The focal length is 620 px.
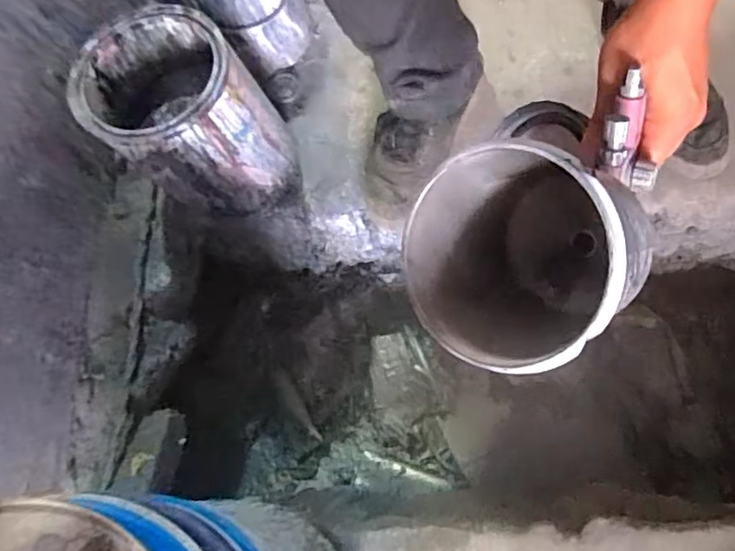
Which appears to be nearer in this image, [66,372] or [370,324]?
[66,372]

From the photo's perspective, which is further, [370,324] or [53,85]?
[370,324]

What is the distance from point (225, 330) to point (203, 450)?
0.181 meters

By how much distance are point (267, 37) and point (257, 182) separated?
8.16 inches

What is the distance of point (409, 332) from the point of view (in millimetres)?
959

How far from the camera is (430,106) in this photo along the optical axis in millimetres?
733

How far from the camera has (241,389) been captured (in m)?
1.025

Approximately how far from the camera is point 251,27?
83.9cm

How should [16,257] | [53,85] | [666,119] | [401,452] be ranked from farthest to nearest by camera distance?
1. [401,452]
2. [53,85]
3. [16,257]
4. [666,119]

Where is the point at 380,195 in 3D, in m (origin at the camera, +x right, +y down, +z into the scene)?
(0.022, -0.097, 0.759)

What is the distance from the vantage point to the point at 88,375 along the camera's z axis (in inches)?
32.82

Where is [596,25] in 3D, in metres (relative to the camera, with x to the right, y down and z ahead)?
(0.322, -0.352, 0.818)

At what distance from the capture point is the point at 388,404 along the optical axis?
95.0 centimetres

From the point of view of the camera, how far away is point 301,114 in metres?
0.891

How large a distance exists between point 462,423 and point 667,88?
2.085ft

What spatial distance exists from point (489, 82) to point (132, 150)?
0.443 m

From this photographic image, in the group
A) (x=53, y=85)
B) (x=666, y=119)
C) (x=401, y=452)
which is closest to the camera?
(x=666, y=119)

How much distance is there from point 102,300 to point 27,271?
111mm

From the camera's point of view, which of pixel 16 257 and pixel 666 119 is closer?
pixel 666 119

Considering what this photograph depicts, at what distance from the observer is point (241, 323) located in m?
1.044

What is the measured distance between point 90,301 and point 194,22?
36.4cm

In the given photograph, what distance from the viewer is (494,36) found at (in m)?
0.862

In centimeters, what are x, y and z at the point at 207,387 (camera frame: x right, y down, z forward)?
(-22.8, 17.0, 101.0)
